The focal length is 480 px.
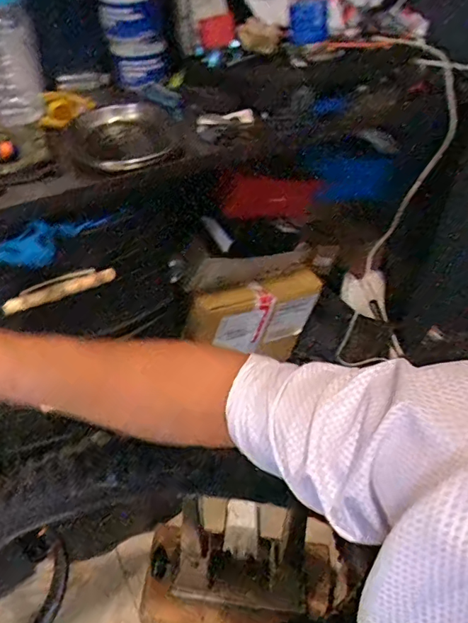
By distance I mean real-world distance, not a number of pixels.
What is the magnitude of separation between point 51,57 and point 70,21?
0.077m

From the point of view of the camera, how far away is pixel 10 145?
600mm

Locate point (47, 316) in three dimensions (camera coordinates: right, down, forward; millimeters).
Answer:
(-359, 8, 896)

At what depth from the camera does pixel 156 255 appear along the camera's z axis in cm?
86.9

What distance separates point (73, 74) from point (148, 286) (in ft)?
1.346

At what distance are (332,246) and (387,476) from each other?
82.0cm

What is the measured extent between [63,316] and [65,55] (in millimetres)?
480

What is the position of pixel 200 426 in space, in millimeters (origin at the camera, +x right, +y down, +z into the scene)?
(-30, 98, 422)

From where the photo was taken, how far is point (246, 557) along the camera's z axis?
0.994 m

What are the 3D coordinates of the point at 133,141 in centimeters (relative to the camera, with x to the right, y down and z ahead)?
(-15.8, -26.7, 72.5)

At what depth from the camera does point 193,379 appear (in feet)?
1.383

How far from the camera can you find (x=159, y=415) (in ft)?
1.323

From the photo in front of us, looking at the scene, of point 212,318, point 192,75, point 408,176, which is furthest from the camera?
point 212,318

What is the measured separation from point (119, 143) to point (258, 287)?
0.364 metres

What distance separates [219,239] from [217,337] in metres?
0.216

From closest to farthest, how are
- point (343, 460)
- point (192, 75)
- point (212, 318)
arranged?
point (343, 460) → point (192, 75) → point (212, 318)

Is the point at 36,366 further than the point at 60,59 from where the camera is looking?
No

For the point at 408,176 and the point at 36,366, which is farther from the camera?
the point at 408,176

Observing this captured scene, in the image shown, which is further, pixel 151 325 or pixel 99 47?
pixel 151 325

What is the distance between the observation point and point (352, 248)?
3.376 feet

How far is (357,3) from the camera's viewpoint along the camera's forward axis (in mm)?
866

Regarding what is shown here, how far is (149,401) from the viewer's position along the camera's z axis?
0.395 metres

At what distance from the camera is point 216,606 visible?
98.3cm
